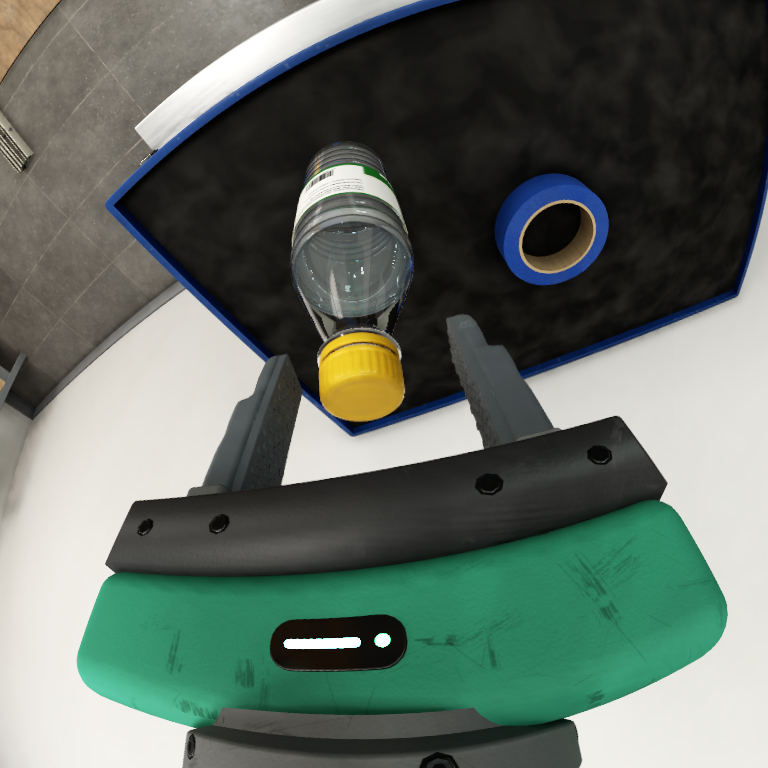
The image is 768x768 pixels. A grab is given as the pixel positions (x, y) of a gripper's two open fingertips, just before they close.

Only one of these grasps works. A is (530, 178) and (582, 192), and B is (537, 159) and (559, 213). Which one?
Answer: B

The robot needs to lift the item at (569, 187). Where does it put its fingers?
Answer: [[499, 269], [531, 243]]

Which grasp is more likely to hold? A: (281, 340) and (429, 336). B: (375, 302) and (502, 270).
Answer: A

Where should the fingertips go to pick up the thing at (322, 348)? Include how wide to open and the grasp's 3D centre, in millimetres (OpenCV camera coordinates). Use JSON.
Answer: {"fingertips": [[290, 344], [423, 332]], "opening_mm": 55, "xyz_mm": [-11, -19, 149]}

